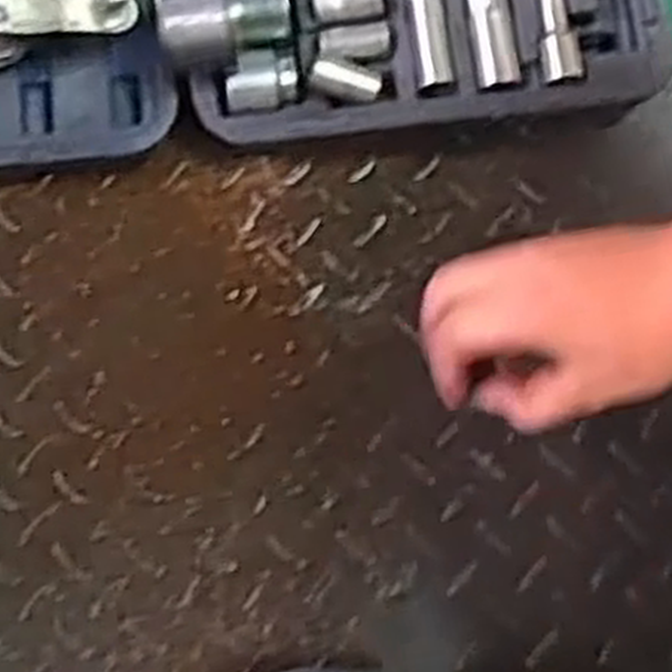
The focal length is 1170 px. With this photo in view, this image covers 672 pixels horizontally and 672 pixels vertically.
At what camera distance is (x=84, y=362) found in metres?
0.67

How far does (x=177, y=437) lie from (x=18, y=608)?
123 mm

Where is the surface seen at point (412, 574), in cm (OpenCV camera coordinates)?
(4.2, 13.0, 65.0)

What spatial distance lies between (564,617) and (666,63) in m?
0.31

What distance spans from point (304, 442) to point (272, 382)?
3.8 centimetres

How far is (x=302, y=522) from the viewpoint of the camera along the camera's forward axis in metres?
0.65

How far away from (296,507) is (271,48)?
0.856 ft

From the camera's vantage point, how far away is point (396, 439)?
664 mm

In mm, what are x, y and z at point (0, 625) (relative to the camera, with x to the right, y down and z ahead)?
(-179, 154, 633)

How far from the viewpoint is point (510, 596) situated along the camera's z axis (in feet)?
2.12

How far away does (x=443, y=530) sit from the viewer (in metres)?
0.65

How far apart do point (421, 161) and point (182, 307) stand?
166 mm

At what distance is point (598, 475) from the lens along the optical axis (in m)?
0.66

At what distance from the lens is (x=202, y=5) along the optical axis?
622 millimetres

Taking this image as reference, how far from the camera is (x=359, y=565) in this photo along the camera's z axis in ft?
2.14

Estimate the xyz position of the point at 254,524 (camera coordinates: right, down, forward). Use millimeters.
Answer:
(-45, 103, 652)

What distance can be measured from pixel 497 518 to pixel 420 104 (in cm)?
23.4

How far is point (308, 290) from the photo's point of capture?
67.9 centimetres
